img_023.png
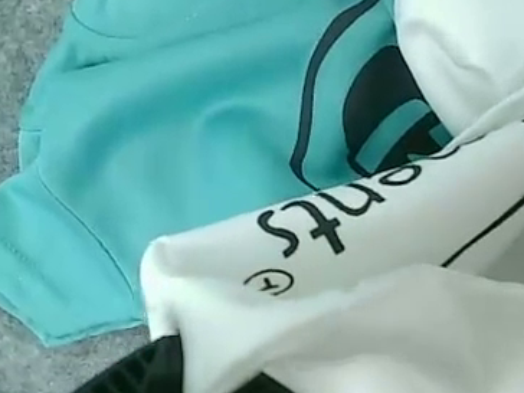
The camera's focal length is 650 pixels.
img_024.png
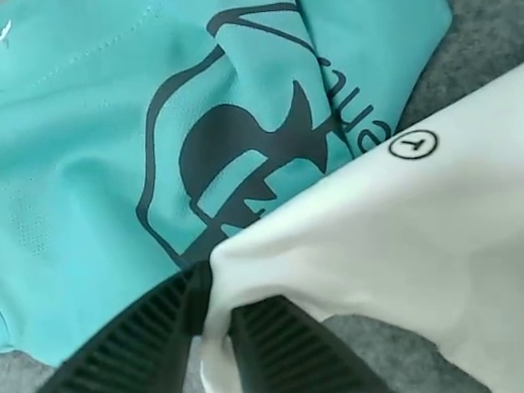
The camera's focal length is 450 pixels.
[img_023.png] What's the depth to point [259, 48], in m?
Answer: 0.209 metres
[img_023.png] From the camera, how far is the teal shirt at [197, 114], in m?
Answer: 0.216 metres
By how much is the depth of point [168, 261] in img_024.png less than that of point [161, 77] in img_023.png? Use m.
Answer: 0.066 metres
